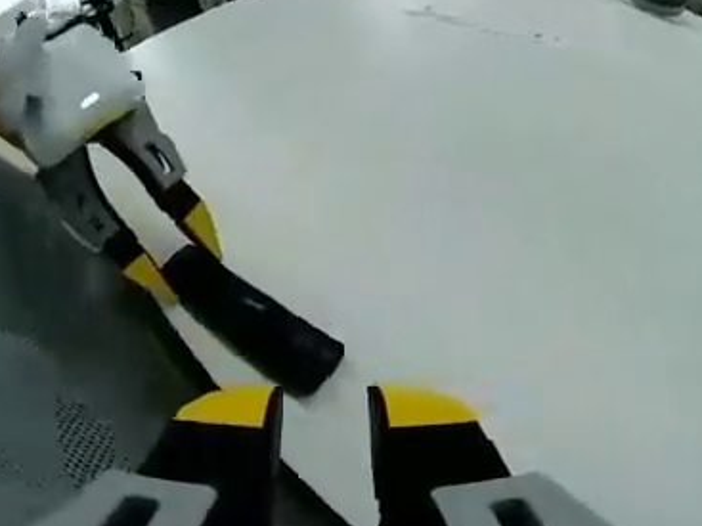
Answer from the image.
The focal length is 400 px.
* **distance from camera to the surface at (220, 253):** 0.287 m.
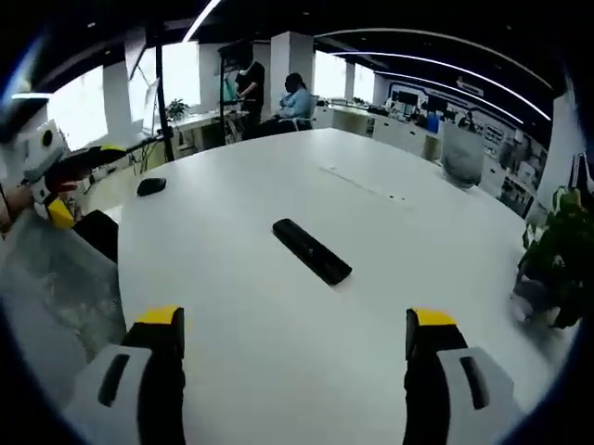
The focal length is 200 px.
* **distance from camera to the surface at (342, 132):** 1.096 m.
